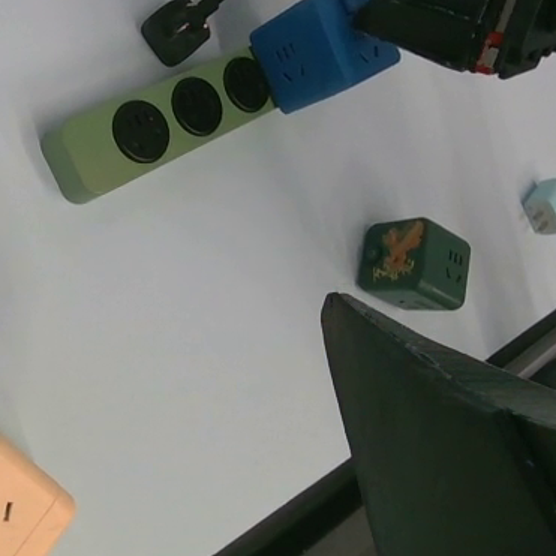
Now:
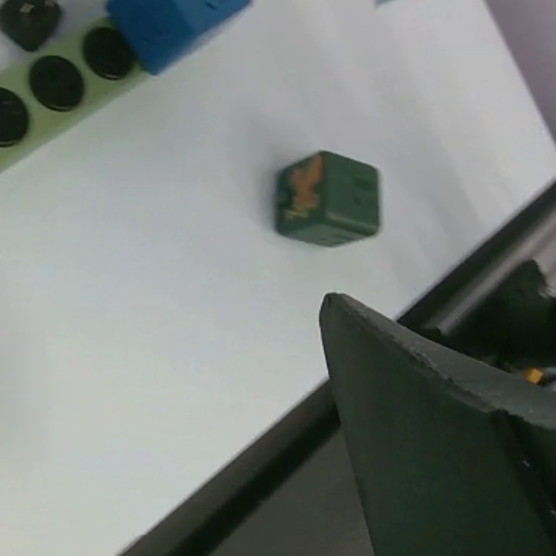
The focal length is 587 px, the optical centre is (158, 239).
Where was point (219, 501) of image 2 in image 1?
[267, 545]
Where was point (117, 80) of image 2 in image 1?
[251, 113]
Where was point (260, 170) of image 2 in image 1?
[354, 225]
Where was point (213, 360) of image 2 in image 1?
[284, 405]
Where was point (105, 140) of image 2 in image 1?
[222, 168]
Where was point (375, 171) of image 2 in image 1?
[468, 247]
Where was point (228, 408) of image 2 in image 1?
[289, 454]
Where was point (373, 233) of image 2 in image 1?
[456, 307]
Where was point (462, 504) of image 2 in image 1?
on the gripper
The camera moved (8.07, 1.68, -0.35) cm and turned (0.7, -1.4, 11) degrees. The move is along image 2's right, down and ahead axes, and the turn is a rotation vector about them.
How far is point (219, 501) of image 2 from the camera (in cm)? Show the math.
Same point in image 1: (267, 545)
Lens distortion: small
Without the rotation = (267, 545) rotated by (-0.7, 1.4, -11) degrees = (340, 528)
Parallax in x = 340 - 219 = 121 px
Pixels from centre = 340 - 158 = 182 px
Depth = (focal length * move right - pixels from centre * move ahead) / parallax = (587 * 8.07 - 182 * (-0.35)) / 121 = (4737.09 - (-63.7)) / 121 = 4800.79 / 121 = 39.7 cm
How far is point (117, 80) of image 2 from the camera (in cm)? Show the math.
Same point in image 1: (251, 113)
Lens distortion: small
Without the rotation = (251, 113) rotated by (-0.7, 1.4, -11) degrees = (240, 103)
Parallax in x = 240 - 117 = 123 px
Pixels from centre = 240 - 158 = 82 px
Depth = (focal length * move right - pixels from centre * move ahead) / parallax = (587 * 8.07 - 82 * (-0.35)) / 123 = (4737.09 - (-28.7)) / 123 = 4765.79 / 123 = 38.7 cm
